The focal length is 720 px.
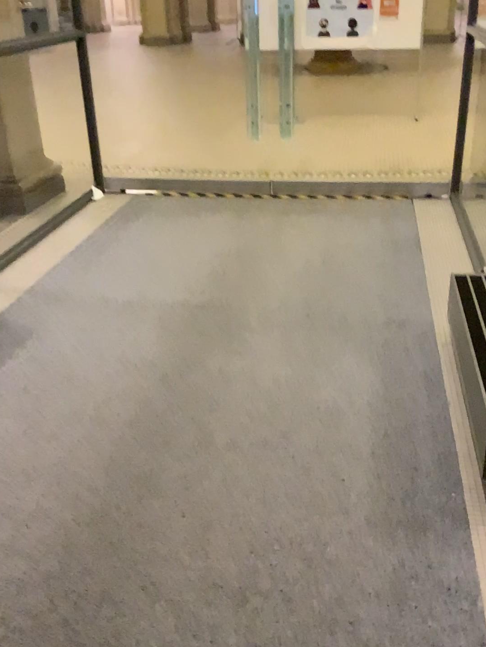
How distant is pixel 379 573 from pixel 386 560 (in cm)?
6

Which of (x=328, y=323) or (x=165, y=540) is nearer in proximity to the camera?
(x=165, y=540)

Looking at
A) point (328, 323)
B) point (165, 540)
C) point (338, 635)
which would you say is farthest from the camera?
point (328, 323)

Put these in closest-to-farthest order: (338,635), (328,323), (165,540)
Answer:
(338,635), (165,540), (328,323)

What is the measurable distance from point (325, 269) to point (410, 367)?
1.20m

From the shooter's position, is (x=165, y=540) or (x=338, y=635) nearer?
(x=338, y=635)

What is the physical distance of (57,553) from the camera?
6.71 feet

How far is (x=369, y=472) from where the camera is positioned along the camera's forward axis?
2.32 metres

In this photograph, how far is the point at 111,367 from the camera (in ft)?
10.00

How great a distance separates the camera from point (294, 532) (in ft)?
6.86

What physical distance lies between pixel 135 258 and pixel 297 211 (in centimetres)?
127

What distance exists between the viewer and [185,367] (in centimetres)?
303

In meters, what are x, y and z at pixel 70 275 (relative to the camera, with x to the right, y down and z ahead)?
(-0.96, -0.27, 4.04)

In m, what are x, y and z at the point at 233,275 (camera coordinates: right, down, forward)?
(-0.05, -0.26, 3.95)

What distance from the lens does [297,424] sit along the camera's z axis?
102 inches

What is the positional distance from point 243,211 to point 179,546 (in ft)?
10.6

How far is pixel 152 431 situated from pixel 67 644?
943 millimetres

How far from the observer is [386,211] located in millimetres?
4854

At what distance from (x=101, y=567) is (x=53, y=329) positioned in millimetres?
1629

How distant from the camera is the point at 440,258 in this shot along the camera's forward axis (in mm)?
4055

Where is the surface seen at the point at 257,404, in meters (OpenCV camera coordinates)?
(0.05, 0.31, 2.74)

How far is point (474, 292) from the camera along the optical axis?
114 inches
